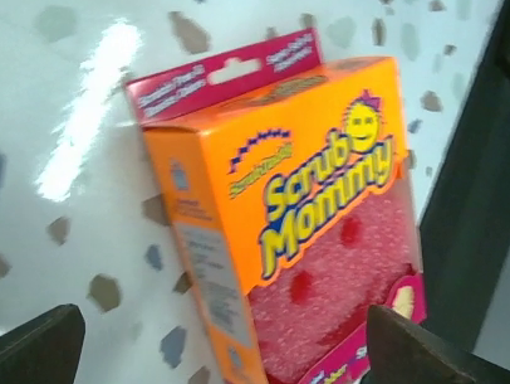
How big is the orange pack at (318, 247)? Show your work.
True span: about 15.7 cm
Opposite edges: (251, 46), (360, 374)
Apparent span = sqrt((360 - 251)^2 + (374 - 46)^2) = 346 px
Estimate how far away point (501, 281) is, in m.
0.378
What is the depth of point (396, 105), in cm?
20.9
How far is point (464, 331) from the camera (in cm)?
35.5
